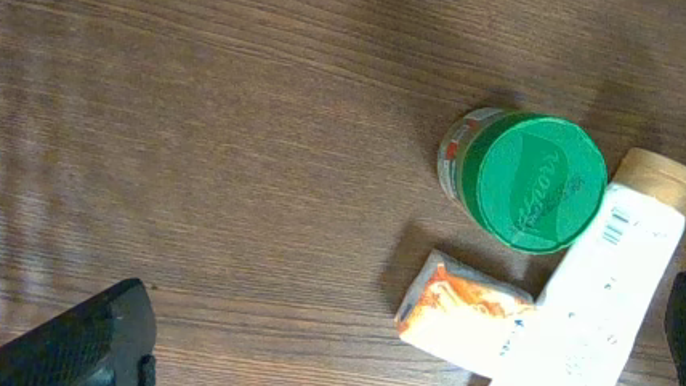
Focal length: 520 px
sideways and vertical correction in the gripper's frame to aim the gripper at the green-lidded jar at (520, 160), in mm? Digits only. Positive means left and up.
-50, -51
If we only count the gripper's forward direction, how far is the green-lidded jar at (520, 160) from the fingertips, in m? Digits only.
0.138
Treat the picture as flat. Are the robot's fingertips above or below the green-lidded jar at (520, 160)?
below
